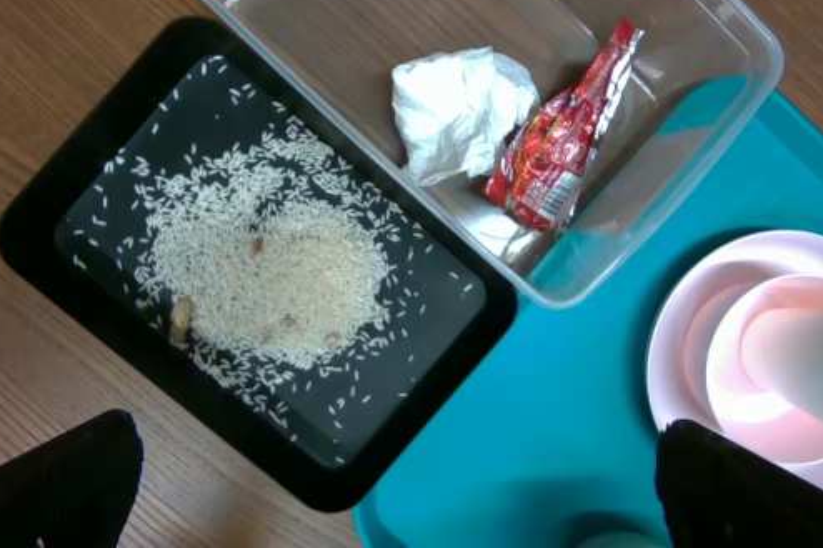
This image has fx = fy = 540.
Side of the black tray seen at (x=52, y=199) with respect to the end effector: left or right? left
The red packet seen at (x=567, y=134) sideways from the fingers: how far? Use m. right by 0.096
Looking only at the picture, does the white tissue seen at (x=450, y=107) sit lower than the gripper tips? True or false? False
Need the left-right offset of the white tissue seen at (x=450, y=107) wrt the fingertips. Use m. right by 0.028
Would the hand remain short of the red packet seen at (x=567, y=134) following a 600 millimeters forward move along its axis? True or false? False
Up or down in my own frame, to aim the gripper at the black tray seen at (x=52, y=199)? down
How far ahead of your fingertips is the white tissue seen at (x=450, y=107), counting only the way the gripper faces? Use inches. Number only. 9.7
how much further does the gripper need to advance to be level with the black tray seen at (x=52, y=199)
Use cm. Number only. 24.0
